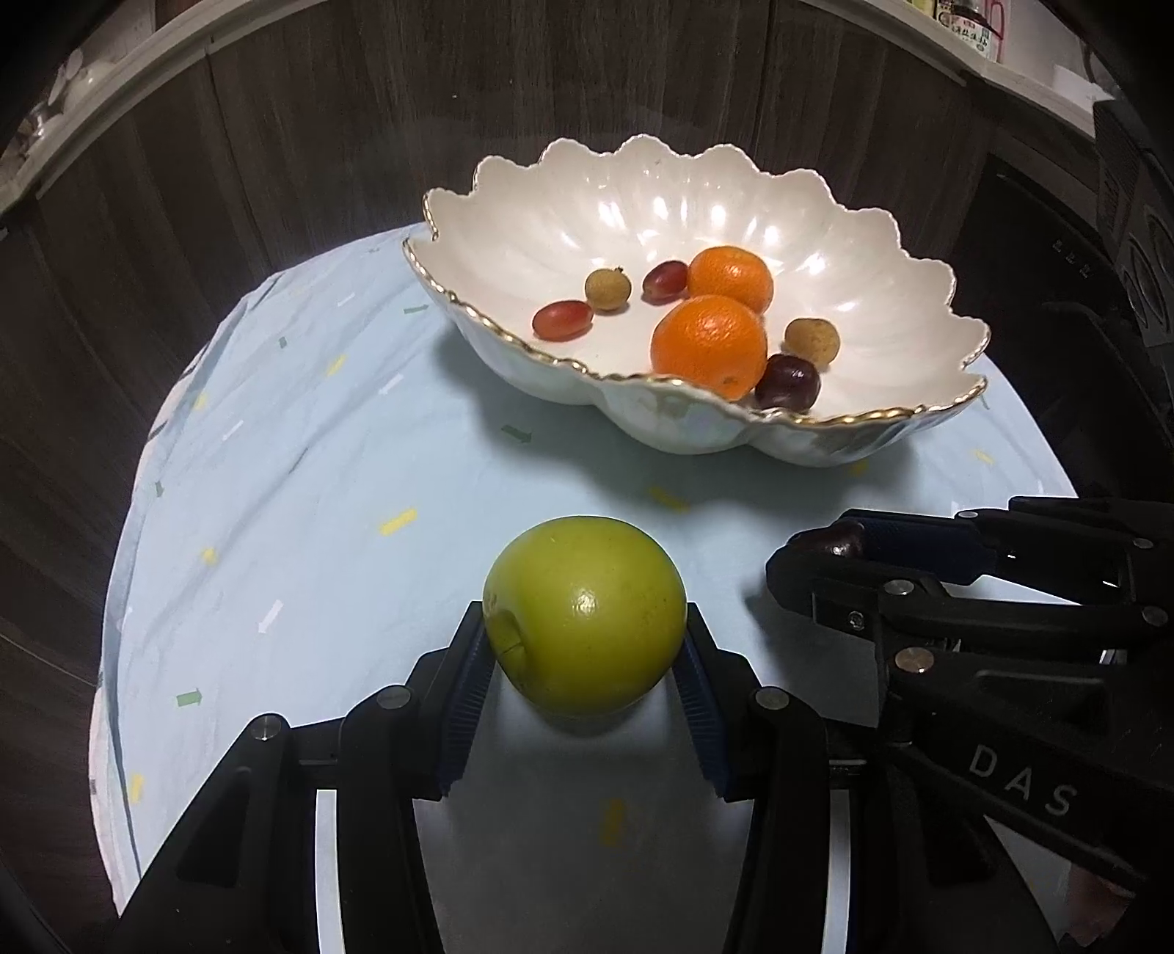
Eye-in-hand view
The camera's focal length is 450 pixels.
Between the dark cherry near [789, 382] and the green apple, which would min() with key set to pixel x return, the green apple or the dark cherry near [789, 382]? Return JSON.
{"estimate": "the green apple"}
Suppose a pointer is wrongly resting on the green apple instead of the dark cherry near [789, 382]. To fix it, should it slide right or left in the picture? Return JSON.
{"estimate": "right"}
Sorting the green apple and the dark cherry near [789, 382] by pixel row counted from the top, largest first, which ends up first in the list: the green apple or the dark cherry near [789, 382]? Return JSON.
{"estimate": "the green apple"}
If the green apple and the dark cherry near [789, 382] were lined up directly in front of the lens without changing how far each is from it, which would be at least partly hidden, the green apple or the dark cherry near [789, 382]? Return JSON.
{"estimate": "the dark cherry"}
